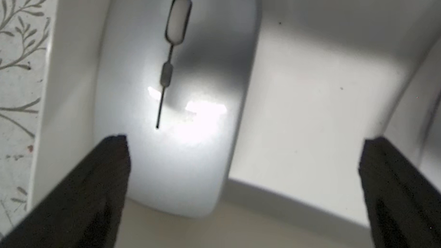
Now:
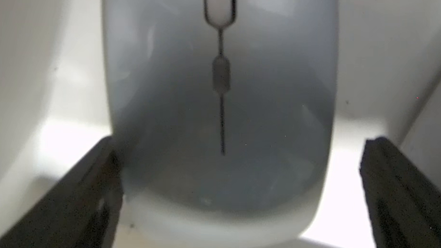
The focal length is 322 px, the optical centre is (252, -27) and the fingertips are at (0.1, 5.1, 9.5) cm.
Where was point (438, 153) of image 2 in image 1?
[410, 127]
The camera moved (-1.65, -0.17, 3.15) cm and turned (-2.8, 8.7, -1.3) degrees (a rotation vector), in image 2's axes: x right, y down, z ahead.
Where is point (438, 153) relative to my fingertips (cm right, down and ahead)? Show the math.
Same point in image 1: (410, 127)
Lens distortion: small
Without the rotation = (410, 127) rotated by (2.8, -8.7, 1.3) degrees = (348, 103)
Disparity in x = 348 - 438 = -90 px
Pixels from centre = 348 - 252 = 96 px
Depth = (focal length · move right - pixels from centre · move ahead) / disparity = (322 · (-1.65) - 96 · 3.15) / (-90) = (-531.3 - 302.4) / (-90) = -833.7 / (-90) = 9.3 cm
Right of the camera ≈ 5.4 cm
Down from the camera ≈ 4.9 cm
From the fingertips = (right, down, depth) - fingertips = (5.4, 4.9, 9.3) - (0.1, 5.1, 9.5) = (5.3, -0.2, -0.2) cm
Would closing now pinch that exact spot? no
